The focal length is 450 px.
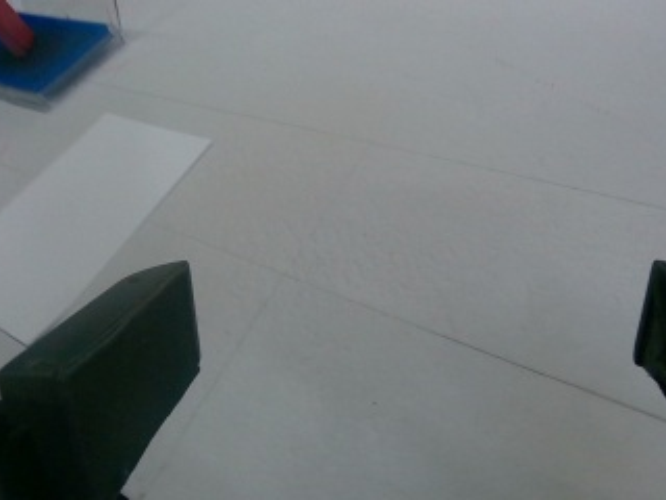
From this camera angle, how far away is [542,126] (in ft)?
0.76

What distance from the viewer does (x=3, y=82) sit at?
37.5 cm

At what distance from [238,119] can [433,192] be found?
14.5 centimetres

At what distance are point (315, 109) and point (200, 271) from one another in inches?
4.88

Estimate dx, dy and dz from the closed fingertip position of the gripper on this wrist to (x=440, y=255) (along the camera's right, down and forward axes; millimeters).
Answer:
(30, -4, 94)

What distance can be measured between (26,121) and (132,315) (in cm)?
36.8

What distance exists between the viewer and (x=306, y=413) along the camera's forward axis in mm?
181

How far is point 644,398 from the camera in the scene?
15.1cm

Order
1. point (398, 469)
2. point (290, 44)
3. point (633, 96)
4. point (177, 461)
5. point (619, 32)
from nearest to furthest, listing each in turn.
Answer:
point (398, 469) < point (177, 461) < point (633, 96) < point (619, 32) < point (290, 44)

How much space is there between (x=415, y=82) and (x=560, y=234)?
0.448 ft

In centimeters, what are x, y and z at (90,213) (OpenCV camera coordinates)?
(-14.3, -2.2, 28.2)

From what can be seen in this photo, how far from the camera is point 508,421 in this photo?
159 mm

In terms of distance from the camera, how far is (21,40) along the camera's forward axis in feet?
1.29

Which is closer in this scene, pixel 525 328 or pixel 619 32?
pixel 525 328

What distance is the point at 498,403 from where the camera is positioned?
0.537 feet

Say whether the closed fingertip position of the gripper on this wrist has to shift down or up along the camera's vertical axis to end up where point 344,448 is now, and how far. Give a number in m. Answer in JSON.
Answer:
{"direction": "down", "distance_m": 0.068}

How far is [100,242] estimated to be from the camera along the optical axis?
26.6 centimetres

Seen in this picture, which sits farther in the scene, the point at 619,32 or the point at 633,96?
the point at 619,32

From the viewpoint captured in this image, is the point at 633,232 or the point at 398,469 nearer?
the point at 398,469

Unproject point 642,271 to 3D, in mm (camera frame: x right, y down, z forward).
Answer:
(128, 9, 175)

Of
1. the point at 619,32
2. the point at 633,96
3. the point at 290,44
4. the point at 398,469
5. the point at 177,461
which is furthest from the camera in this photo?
the point at 290,44

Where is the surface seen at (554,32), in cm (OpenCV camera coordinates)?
(13.9, -13.6, 27.0)

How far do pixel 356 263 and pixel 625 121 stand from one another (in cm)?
15.7

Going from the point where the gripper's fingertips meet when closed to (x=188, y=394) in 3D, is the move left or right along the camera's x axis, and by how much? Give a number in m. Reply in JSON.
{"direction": "left", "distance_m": 0.080}

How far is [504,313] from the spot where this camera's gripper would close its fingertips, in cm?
9.0

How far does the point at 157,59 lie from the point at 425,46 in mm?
213

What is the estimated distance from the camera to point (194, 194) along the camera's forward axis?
0.882 feet
